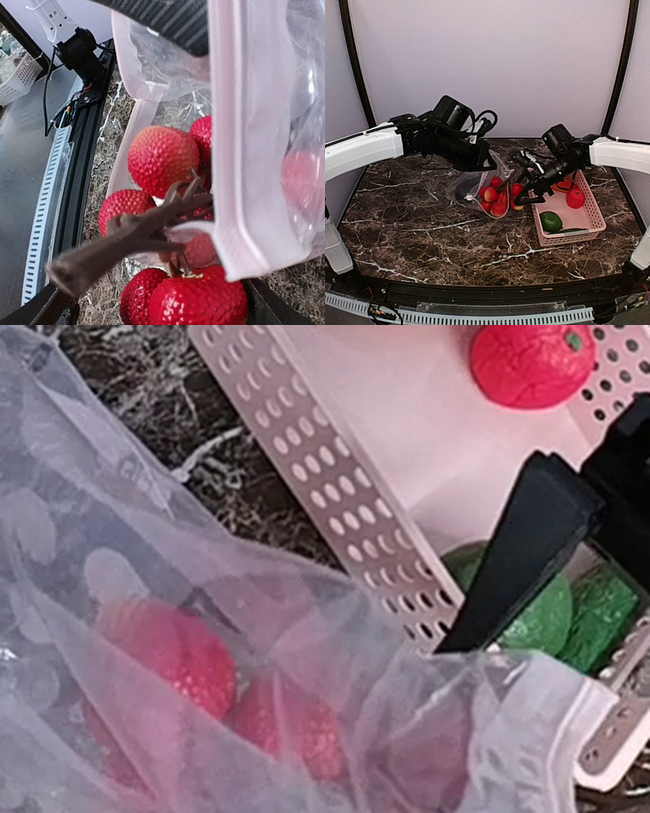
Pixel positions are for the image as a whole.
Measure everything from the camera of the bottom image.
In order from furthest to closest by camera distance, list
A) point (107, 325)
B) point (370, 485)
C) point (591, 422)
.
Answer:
point (591, 422)
point (107, 325)
point (370, 485)

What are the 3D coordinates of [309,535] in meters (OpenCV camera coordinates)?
(-0.007, -0.016, 0.354)

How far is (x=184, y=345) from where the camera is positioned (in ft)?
1.117

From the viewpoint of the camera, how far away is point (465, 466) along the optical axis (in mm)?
399

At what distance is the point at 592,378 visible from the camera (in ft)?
1.350

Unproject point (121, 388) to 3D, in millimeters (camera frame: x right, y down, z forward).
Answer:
(-94, -81, 325)

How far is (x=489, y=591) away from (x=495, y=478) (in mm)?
251

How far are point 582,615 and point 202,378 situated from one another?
22.8 centimetres

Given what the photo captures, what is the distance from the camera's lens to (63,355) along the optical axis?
0.312 meters

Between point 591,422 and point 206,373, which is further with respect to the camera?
point 591,422

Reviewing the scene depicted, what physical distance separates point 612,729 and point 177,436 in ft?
0.808

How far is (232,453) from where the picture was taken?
344mm

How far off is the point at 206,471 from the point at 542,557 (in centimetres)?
21.0

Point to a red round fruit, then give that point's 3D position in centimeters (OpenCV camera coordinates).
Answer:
(530,352), at (10.7, -11.3, 36.6)

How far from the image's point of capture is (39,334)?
0.309 metres

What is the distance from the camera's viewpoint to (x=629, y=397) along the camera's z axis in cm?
40.2

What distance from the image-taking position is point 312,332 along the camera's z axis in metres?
0.368

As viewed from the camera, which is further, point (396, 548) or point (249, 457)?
point (249, 457)
